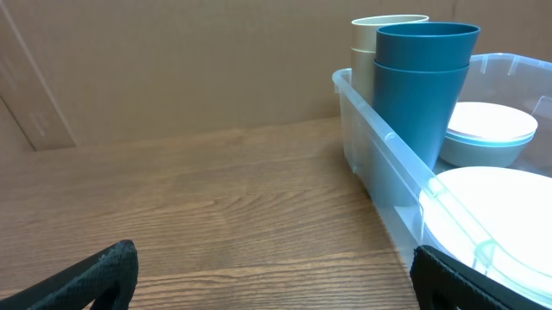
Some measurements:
### How much more forward travel do the fingers need to be level with the blue cup at (418, 46) (centimetres)? No need to be exact.
19 cm

### Tell me whether the blue cup at (418, 46) is left or right of the end effector.
right

### Up-down offset from the TCP line to the blue cup at (418, 46), per the wrist camera (centimetres)? No need to be exact.
5 cm up

